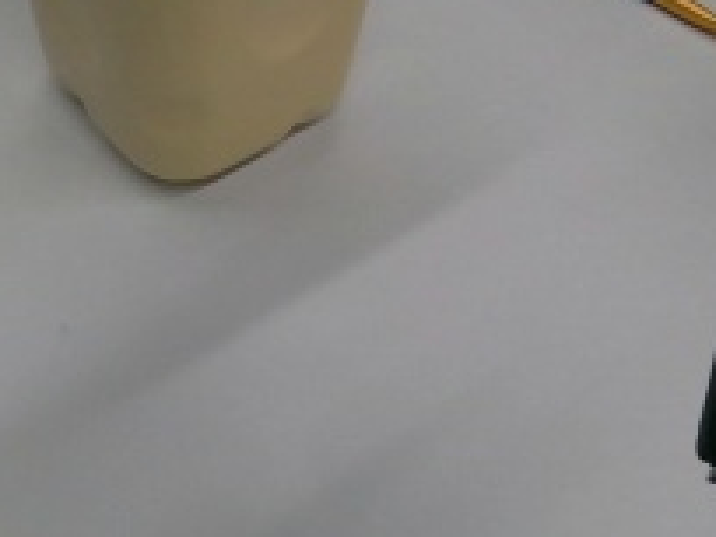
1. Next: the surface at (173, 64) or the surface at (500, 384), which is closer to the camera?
surface at (173, 64)
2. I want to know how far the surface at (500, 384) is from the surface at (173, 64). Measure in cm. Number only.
12.7
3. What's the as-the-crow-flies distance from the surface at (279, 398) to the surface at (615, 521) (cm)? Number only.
9.7
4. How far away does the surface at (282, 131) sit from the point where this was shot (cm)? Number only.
24.9
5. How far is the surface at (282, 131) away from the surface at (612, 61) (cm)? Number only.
14.5
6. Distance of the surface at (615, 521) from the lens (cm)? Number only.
20.9
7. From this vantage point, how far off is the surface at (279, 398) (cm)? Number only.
21.0
